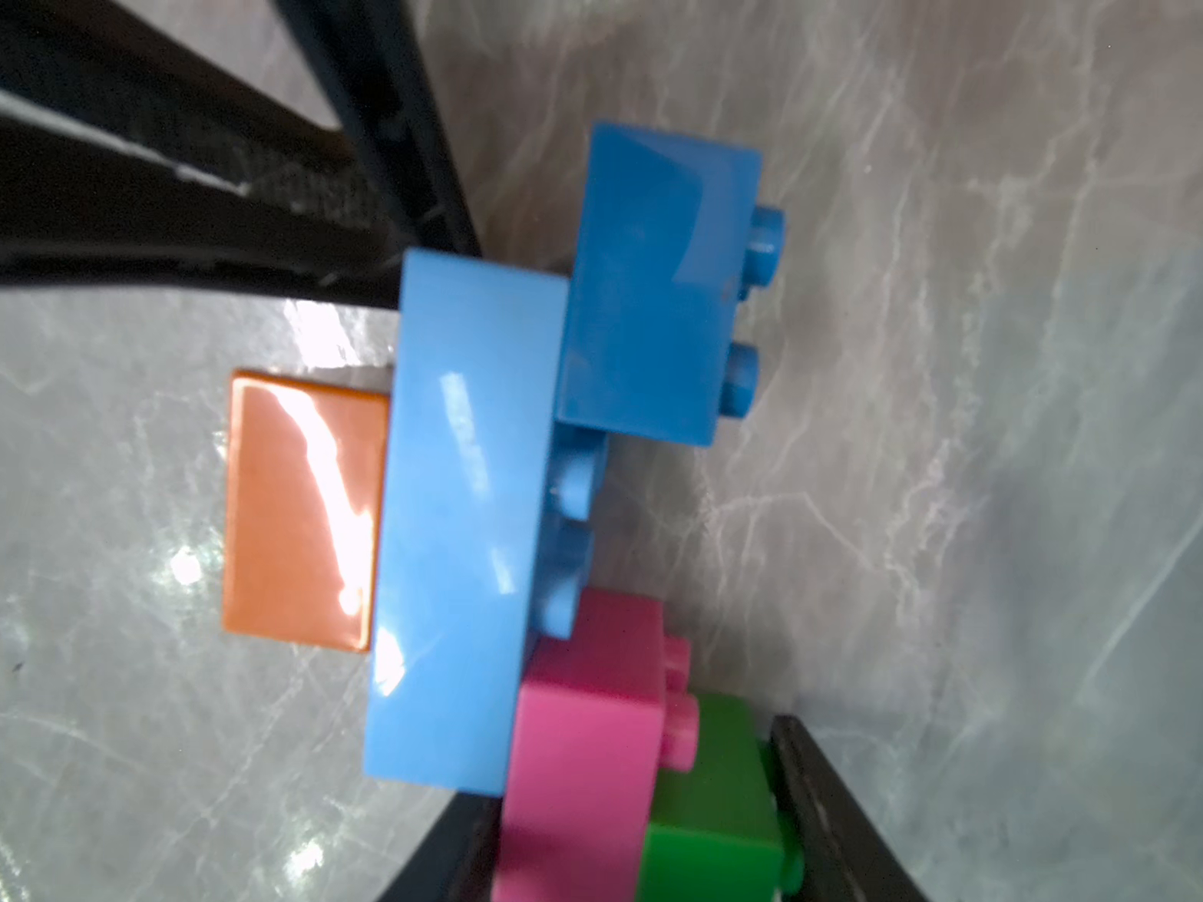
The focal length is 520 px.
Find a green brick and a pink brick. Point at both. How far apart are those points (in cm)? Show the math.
Green brick: at (712, 842), depth ≈ 7.0 cm
Pink brick: at (595, 737), depth ≈ 6.8 cm
Gap across the image ≈ 2.1 cm
Depth gap = 7.0 - 6.8 = 0.2 cm
Total distance = √(gap across the image² + depth gap²) = √(2.1² + 0.2²) = 2.1 cm
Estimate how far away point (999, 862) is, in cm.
10.5
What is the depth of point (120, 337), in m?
0.094
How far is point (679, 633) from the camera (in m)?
0.099
